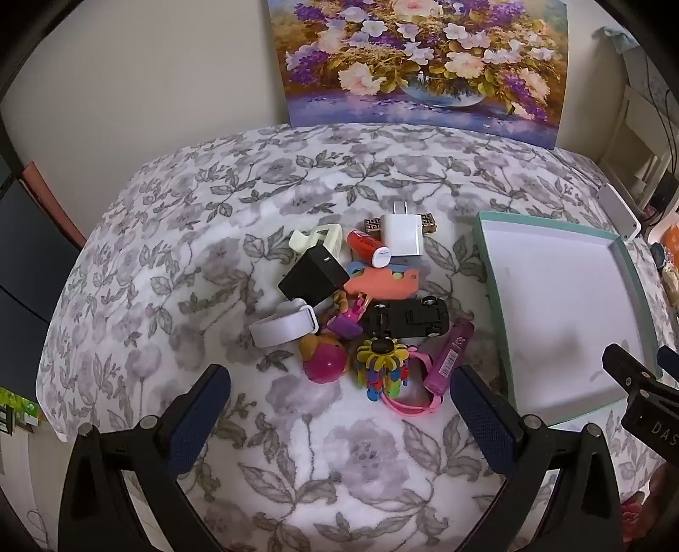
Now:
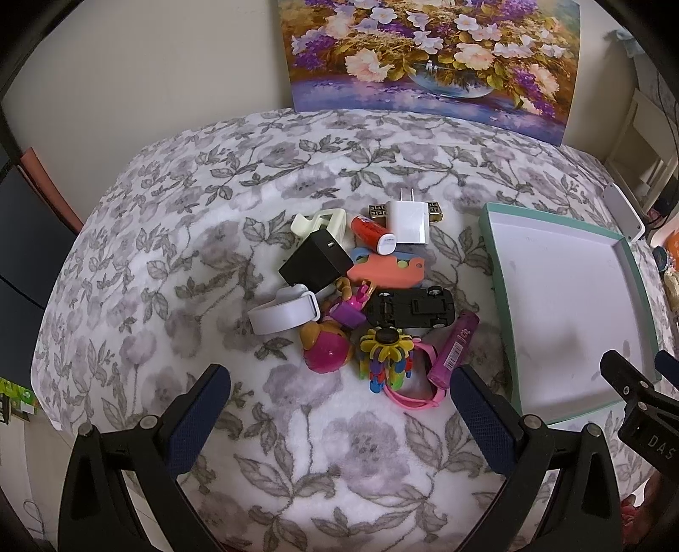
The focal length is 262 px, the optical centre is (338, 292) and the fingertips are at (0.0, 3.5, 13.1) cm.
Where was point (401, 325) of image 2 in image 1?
[397, 335]
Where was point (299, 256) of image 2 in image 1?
[297, 271]
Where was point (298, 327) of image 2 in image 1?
[297, 339]
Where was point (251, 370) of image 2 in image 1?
[254, 381]
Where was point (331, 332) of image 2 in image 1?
[329, 344]
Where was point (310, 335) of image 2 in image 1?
[309, 347]
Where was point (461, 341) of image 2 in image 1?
[456, 348]
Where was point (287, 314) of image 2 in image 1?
[287, 327]
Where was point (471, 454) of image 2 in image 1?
[470, 458]
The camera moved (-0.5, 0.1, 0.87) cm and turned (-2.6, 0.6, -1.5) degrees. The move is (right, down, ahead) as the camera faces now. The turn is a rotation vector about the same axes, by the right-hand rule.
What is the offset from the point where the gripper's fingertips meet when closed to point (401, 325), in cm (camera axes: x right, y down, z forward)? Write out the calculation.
Same point in image 1: (397, 335)
Lens distortion: small
Without the rotation = (397, 335) rotated by (2.6, -0.6, 1.5) degrees = (393, 324)
Shift in x = 393 - 401 = -8 px, too small to triangulate
Depth by eye ≈ 20.5 cm
Right of the camera ≈ 5.1 cm
Down from the camera ≈ 2.7 cm
Offset = (right, down, depth) - fingertips = (5.1, 2.7, 20.5) - (0.0, 3.5, 13.1) = (5.1, -0.8, 7.4) cm
Between the fingers? no
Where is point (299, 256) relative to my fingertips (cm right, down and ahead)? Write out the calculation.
Same point in image 1: (297, 271)
Lens distortion: small
Without the rotation = (297, 271) rotated by (2.6, -0.6, 1.5) degrees = (295, 258)
Shift in x = 295 - 299 = -4 px, too small to triangulate
Depth by eye ≈ 21.5 cm
Right of the camera = (x - centre x) * depth / focal length = (299 - 338) * 21.5 / 262 = -3.2 cm
Down from the camera = (y - centre y) * depth / focal length = (256 - 292) * 21.5 / 262 = -3.0 cm
Offset = (right, down, depth) - fingertips = (-3.2, -3.0, 21.5) - (0.0, 3.5, 13.1) = (-3.2, -6.5, 8.4) cm
Between the fingers? no
